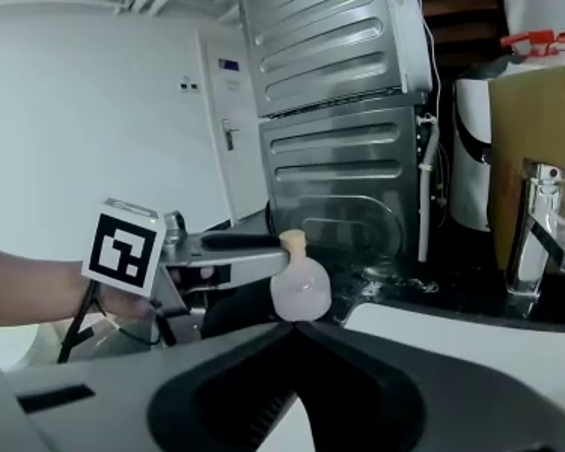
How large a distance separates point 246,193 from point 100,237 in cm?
254.4

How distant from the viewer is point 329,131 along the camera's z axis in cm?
60.4

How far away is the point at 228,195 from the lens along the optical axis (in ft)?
8.051

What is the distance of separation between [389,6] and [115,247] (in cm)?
70.9

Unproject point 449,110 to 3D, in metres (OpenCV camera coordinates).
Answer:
(1.018, -0.689, 1.084)

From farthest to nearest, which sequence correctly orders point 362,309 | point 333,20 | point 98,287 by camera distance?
point 333,20
point 362,309
point 98,287

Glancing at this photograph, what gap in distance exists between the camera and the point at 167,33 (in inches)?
62.53

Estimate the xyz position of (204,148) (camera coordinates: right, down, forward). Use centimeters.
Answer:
(-79.2, -76.8, 214.5)

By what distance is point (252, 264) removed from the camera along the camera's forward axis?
0.229 meters

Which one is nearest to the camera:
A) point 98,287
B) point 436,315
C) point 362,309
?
point 98,287

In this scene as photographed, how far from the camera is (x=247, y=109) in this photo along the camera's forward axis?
8.100 feet

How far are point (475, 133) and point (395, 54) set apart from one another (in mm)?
751

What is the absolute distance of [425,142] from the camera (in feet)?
1.685

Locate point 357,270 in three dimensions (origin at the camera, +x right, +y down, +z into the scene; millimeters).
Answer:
(123, 74, 361)

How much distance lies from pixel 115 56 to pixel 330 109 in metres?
1.959

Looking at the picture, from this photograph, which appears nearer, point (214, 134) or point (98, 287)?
point (98, 287)

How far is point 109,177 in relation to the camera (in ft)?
4.943

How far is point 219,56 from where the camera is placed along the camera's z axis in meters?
2.052

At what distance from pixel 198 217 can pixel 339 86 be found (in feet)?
6.474

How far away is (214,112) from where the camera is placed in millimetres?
2159

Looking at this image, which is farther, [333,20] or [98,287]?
[333,20]

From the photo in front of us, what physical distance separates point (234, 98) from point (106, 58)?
135.1 centimetres

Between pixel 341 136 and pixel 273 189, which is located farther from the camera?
pixel 273 189
